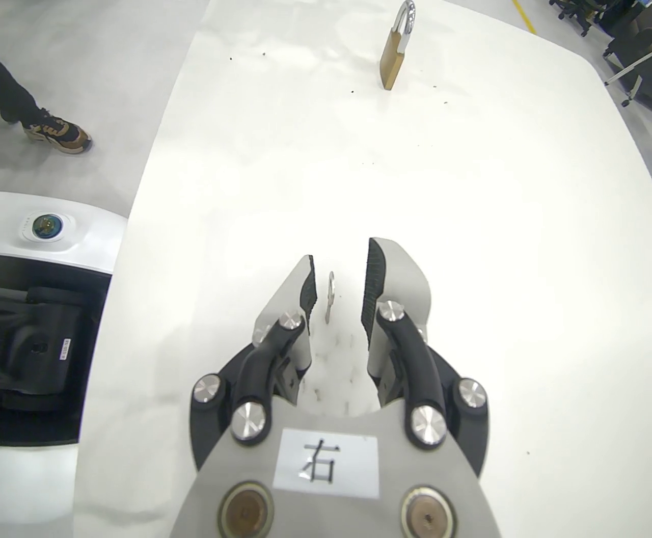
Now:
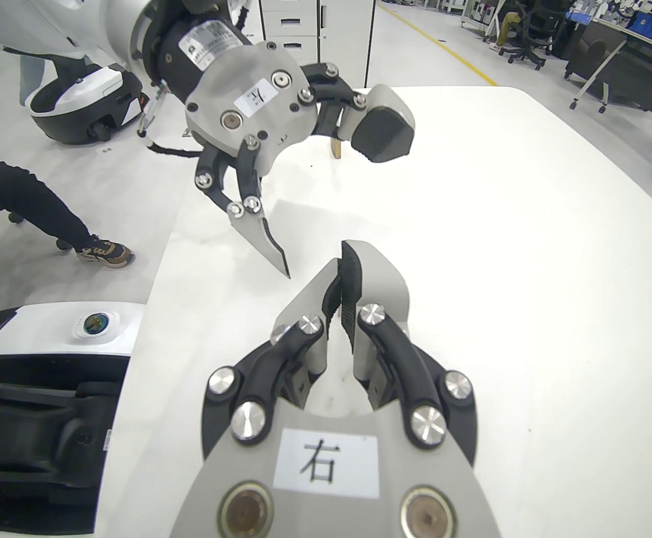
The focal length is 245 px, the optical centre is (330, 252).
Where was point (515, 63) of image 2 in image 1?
[564, 21]
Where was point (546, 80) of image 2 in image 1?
[586, 51]
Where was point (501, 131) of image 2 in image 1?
[570, 109]
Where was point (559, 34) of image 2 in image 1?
[614, 4]
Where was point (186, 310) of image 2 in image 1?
[173, 271]
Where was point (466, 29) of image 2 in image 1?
out of view
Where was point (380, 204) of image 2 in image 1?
[432, 170]
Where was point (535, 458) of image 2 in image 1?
[527, 479]
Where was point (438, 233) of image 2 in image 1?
[490, 225]
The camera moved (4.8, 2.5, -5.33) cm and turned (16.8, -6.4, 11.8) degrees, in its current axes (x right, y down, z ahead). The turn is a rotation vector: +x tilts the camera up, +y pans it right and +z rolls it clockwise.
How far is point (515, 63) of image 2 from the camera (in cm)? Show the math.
Match in image 1: (564, 21)
Lens distortion: too large to triangulate
Depth ≈ 293.7 cm
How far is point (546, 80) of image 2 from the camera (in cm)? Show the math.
Match in image 1: (586, 51)
Lens distortion: too large to triangulate
Depth ≈ 261.0 cm
